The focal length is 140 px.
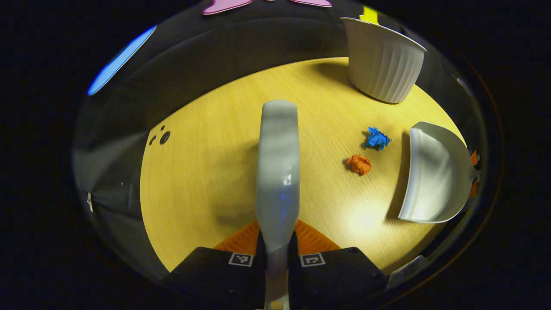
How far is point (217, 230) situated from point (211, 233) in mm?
14

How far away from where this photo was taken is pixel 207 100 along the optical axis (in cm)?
30.6

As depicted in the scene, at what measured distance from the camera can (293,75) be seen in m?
0.281

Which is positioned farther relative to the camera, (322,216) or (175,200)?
(175,200)

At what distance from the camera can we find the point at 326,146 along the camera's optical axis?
19.0 cm

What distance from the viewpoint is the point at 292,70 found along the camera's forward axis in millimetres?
295

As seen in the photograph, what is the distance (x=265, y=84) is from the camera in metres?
0.282

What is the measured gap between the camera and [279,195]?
93mm

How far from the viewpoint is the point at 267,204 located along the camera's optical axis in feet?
0.306

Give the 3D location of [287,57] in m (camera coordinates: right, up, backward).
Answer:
(0.034, 0.316, -0.284)

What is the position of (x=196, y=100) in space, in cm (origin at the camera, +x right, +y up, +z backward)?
(-22.8, 18.7, -32.2)

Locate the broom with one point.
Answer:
(277, 172)

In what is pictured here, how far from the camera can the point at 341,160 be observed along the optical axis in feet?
0.580

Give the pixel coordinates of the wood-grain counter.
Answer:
(202, 181)

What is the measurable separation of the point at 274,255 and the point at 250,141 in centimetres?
18.5

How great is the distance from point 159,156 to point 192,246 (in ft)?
0.850

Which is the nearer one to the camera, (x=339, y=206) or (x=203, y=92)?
(x=339, y=206)

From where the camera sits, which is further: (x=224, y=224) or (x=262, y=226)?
(x=224, y=224)

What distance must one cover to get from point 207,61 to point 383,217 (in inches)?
18.55
